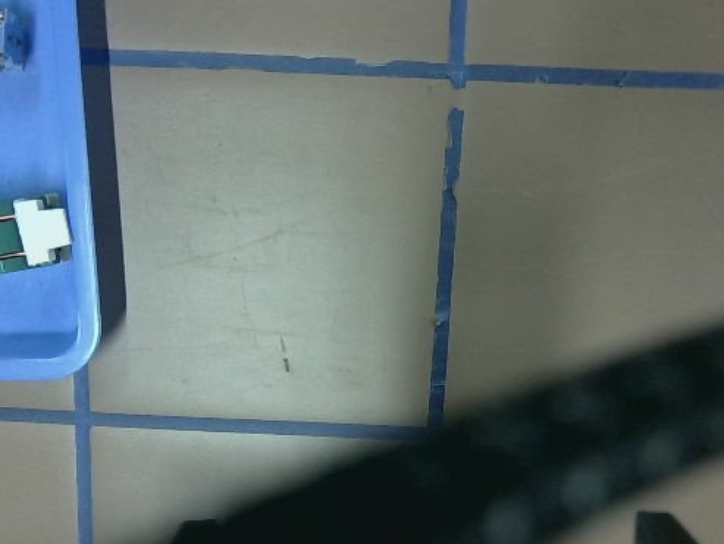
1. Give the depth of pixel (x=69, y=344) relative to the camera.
17.1 in
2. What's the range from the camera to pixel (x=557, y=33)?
16.6 in
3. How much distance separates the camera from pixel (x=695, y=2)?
16.4 in
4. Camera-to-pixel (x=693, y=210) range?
17.2 in
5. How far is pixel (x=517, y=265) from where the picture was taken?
17.5 in
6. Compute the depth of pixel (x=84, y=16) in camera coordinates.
16.7 in
